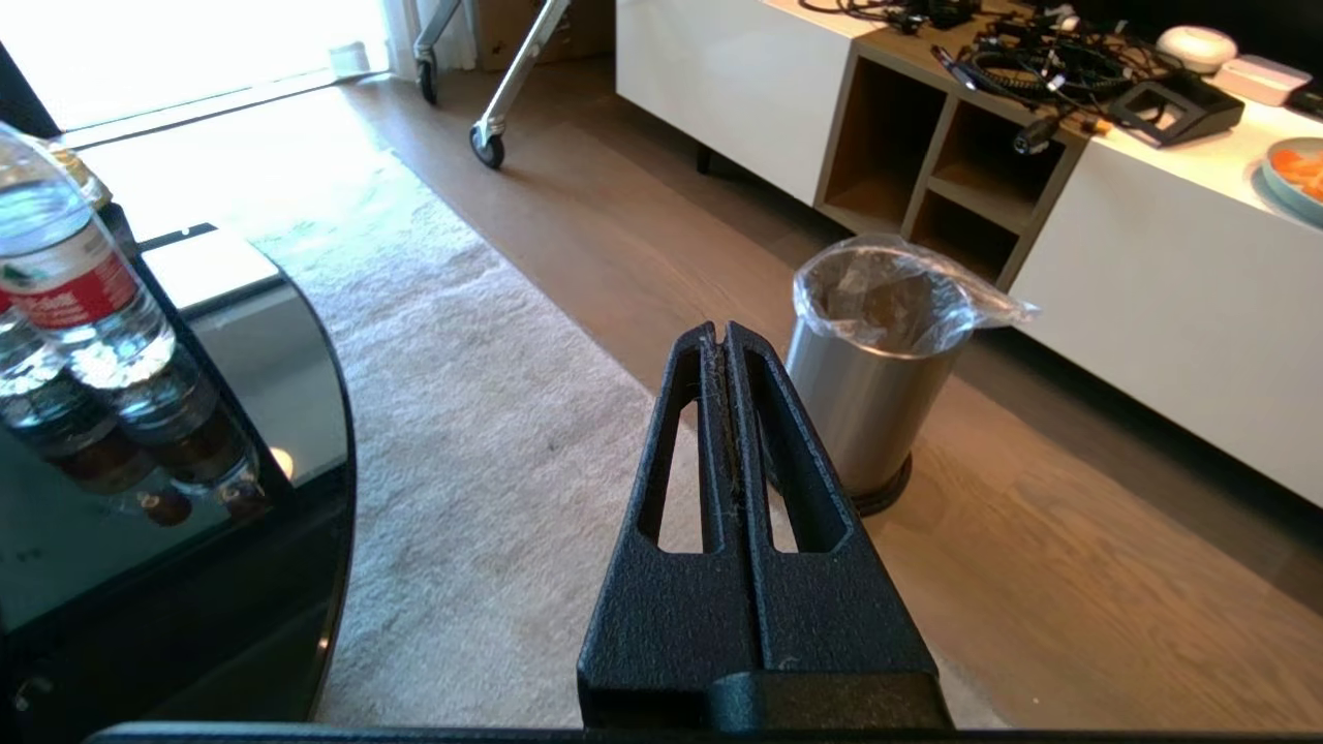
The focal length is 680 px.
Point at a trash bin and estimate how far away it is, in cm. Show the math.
Position in the image: (893, 306)
Edge pixels: (793, 296), (934, 400)
Apparent size = sqrt((934 - 793)**2 + (400 - 296)**2) = 175 px
Actual size ~ 20.5 cm
Distance = focal length * actual size / apparent size = 680 * 20.5 / 175 = 79.7 cm
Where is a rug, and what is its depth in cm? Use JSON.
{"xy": [502, 411], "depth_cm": 103.5}
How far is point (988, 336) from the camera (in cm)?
119.7
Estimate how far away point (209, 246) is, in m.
0.574
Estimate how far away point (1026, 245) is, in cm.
96.6
